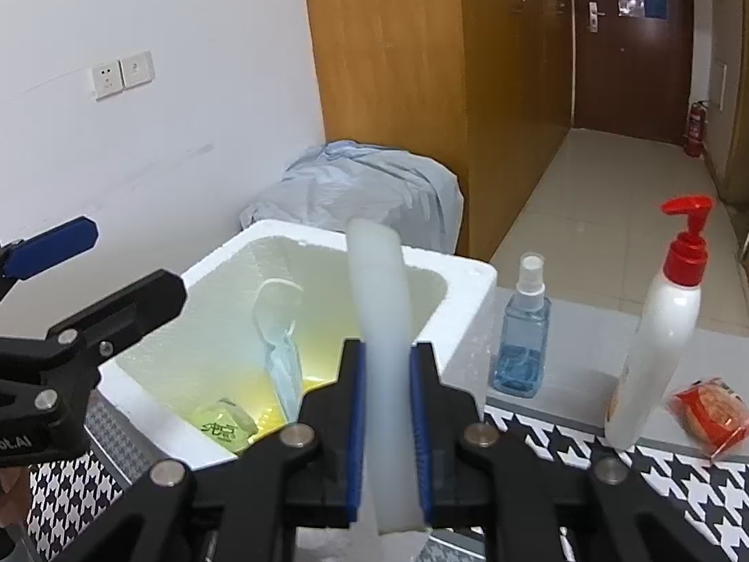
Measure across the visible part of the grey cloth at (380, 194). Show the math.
Real size: about 62.5 cm
Edge pixels: (278, 182), (463, 205)
Size in pixels = sqrt((463 - 278)^2 + (205 - 182)^2) = 186 px
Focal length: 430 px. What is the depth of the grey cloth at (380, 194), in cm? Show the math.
Distance from the camera = focal length * real size / size in pixels = 430 * 62.5 / 186 = 144.5 cm
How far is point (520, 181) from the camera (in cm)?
204.3
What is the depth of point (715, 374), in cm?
30.3
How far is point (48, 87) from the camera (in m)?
0.705
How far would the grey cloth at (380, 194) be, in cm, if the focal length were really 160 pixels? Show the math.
Distance from the camera = focal length * real size / size in pixels = 160 * 62.5 / 186 = 53.8 cm
